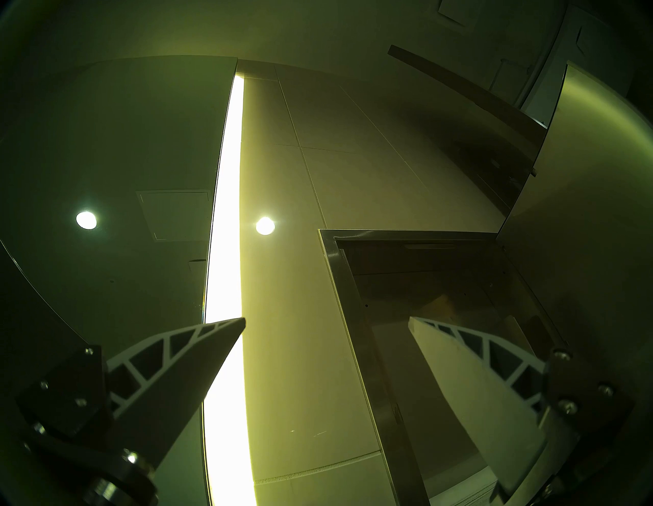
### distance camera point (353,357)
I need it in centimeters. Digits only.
29.3

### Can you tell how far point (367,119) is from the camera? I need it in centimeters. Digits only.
85.9

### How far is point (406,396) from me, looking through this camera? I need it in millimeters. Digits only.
271

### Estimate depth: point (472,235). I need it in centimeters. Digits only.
52.5

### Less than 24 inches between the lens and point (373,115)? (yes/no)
No.

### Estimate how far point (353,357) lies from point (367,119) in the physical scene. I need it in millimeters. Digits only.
839

